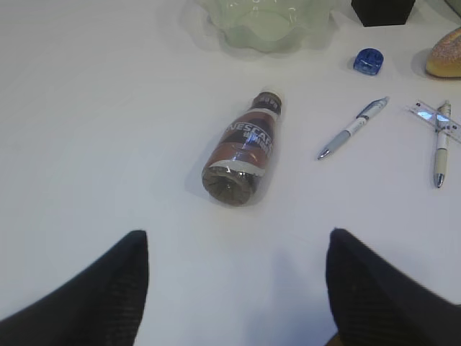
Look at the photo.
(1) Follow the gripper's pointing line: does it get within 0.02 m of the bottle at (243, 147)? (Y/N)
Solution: N
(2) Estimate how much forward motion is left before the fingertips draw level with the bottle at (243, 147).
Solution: 9.0 in
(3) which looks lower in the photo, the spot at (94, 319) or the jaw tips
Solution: the spot at (94, 319)
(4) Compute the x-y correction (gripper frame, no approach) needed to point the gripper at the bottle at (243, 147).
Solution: 0.3 in right and 1.5 in down
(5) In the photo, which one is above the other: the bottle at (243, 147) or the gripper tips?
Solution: the bottle at (243, 147)
